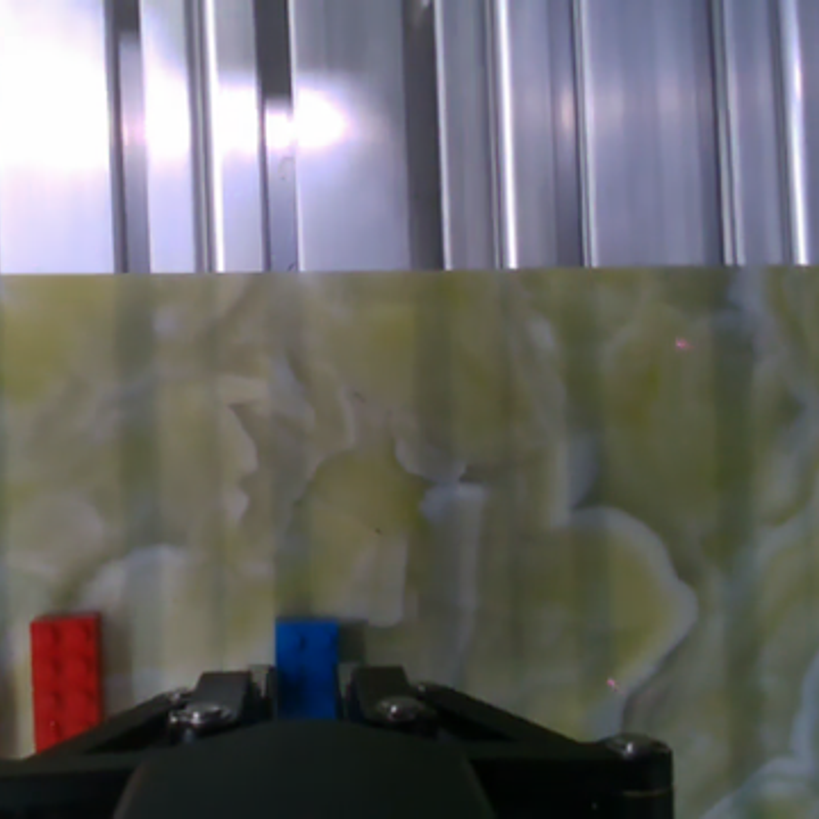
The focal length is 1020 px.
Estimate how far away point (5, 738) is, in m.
0.268
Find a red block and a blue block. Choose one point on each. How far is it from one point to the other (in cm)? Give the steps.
Red block: pixel (67, 679), depth ≈ 26.0 cm
Blue block: pixel (312, 651), depth ≈ 26.1 cm
Offset across the image ≈ 6.2 cm
Depth offset = 26.1 - 26.0 = 0.1 cm
Straight-line distance = √(offset across the image² + depth offset²) = √(6.2² + 0.1²) = 6.2 cm
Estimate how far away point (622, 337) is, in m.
0.278
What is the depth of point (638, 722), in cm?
27.5
